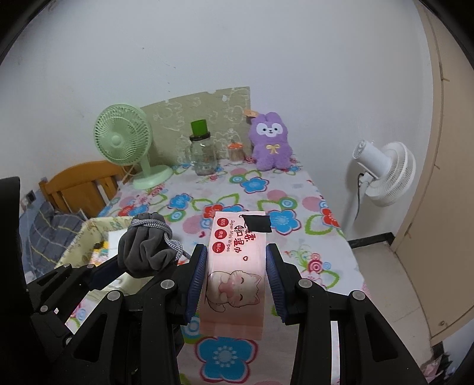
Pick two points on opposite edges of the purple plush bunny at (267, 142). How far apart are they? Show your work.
Actual span ≈ 11.9 cm
Opposite edges: (253, 145), (287, 139)
Apparent span = √((287 - 253)² + (145 - 139)²) = 35 px
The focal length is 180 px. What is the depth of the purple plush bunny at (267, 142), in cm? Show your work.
Distance from the camera = focal length × actual span / apparent span = 180 × 11.9 / 35 = 61.2 cm
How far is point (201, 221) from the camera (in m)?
0.429
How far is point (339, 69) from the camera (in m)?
0.493
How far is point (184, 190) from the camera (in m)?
0.559
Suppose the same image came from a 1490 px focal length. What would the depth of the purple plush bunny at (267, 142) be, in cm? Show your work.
Distance from the camera = focal length × actual span / apparent span = 1490 × 11.9 / 35 = 506.6 cm
